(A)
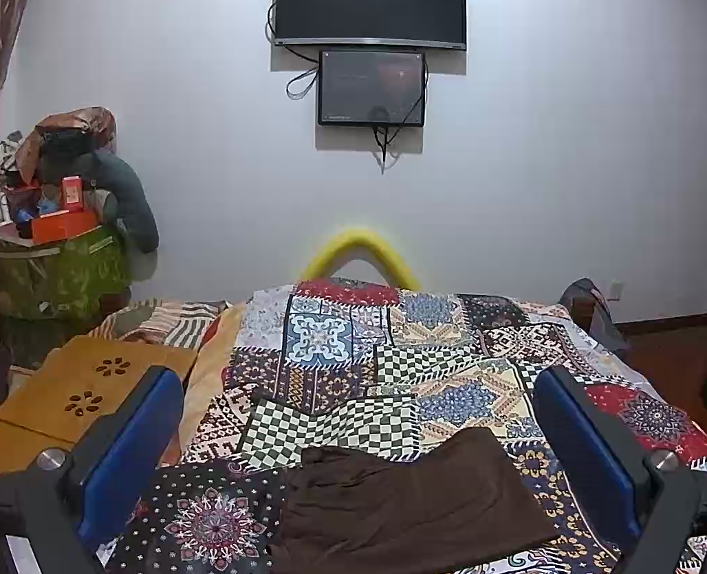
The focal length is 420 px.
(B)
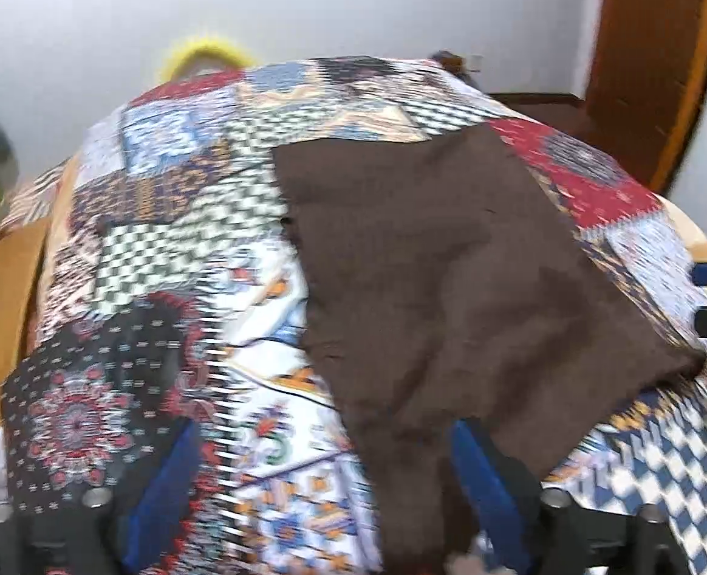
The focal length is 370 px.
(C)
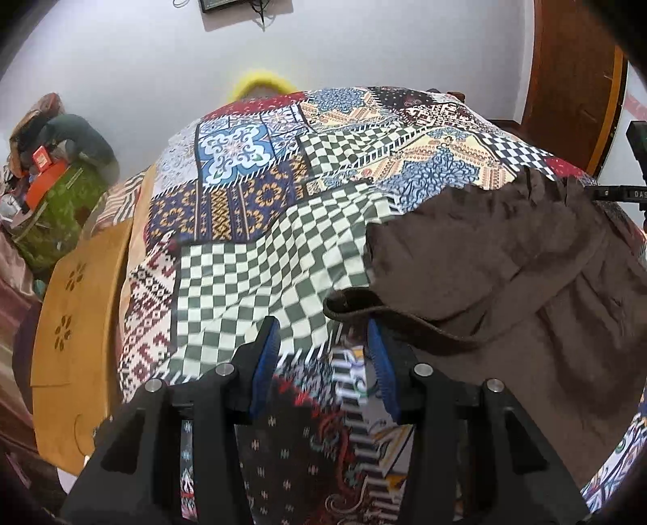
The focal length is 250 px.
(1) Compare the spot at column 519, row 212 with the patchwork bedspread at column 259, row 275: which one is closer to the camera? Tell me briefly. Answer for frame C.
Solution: The spot at column 519, row 212 is the nearer one.
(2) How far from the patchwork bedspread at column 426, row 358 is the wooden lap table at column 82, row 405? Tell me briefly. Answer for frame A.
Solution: My estimate is 65.9 cm.
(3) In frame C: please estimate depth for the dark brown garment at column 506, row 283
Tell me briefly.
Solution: It's 13.4 cm away.
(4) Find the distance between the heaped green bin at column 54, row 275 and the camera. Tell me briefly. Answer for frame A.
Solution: Estimated at 124.9 cm.
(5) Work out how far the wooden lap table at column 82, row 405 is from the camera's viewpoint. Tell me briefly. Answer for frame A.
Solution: Depth: 63.8 cm.
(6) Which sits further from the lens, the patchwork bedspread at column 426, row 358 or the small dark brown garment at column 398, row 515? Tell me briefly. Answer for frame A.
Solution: It would be the patchwork bedspread.
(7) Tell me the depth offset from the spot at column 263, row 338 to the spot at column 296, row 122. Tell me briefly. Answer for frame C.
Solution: Just about 33.6 cm.
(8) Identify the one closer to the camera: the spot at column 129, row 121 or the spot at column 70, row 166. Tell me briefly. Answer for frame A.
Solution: The spot at column 70, row 166 is closest.
